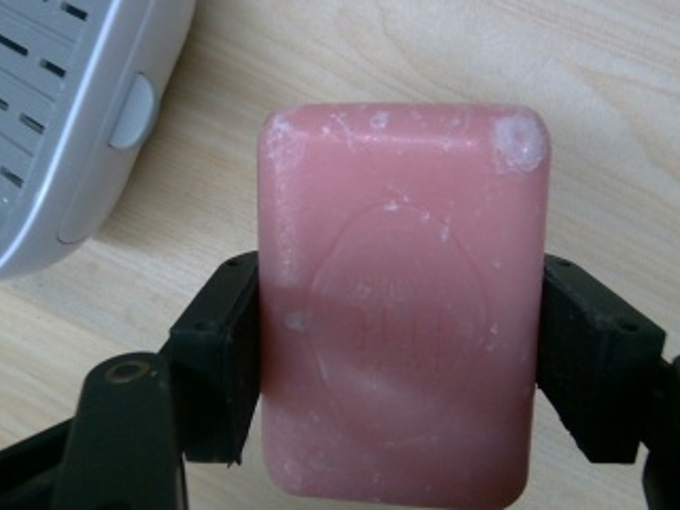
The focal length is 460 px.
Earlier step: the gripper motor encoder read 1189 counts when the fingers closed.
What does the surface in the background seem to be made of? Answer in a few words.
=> Light wood or wood-effect laminate
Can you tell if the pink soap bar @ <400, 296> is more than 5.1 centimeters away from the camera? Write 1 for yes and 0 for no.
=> 1
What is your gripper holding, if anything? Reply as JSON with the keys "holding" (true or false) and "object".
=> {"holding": true, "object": "pink bar of soap"}
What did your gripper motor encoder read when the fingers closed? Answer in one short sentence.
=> The encoder read 1189 counts.
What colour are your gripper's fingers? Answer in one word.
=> Black
